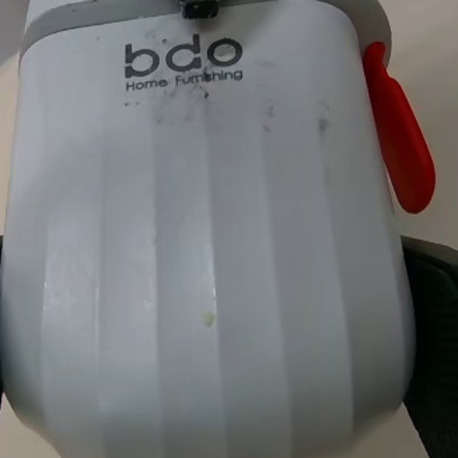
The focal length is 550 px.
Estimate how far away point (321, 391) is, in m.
0.07
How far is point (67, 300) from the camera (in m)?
0.07
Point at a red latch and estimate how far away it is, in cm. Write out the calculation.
Pixel: (392, 144)
Opposite edges: (370, 45), (424, 207)
Apparent span = sqrt((424 - 370)^2 + (207 - 45)^2) = 171 px
Real span: about 3.1 cm
Distance from the camera = focal length * real span / apparent span = 550 * 3.1 / 171 = 10.0 cm
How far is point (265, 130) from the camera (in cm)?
7.8
